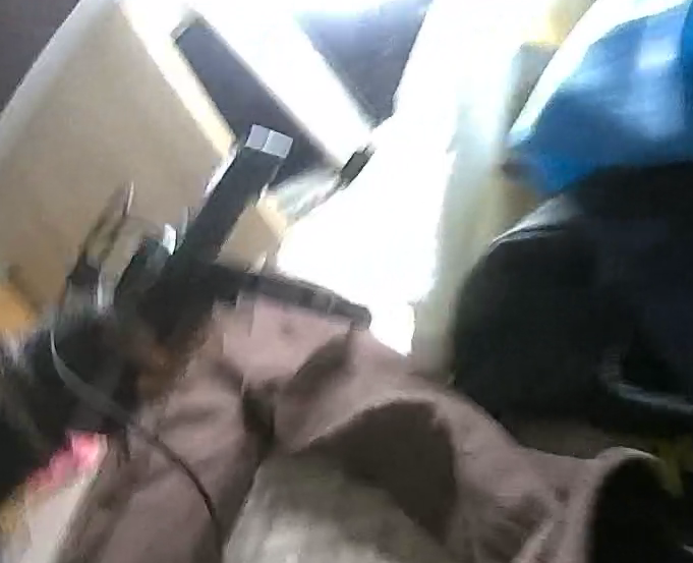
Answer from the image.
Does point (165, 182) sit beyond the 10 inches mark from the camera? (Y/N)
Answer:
Y
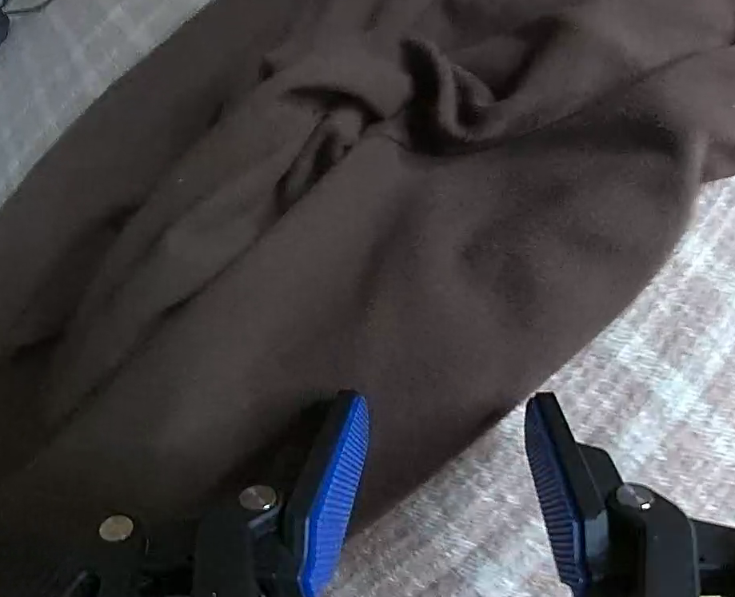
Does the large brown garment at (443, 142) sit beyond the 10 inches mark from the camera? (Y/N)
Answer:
N
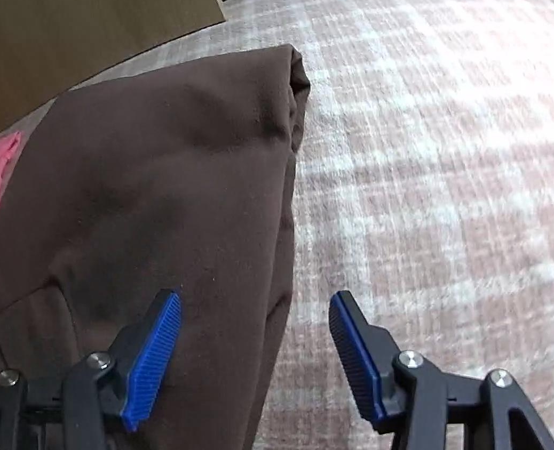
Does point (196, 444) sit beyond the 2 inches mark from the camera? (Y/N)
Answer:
Y
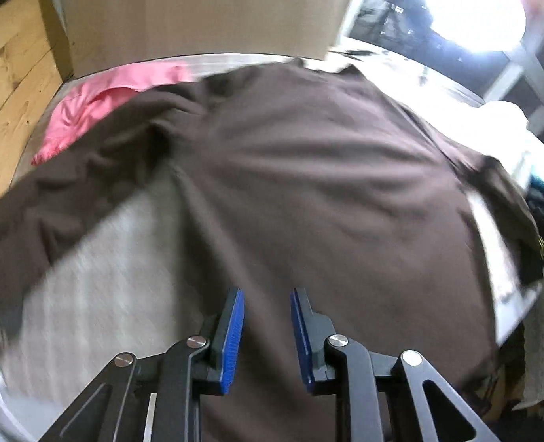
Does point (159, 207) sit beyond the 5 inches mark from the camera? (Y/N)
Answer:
Y
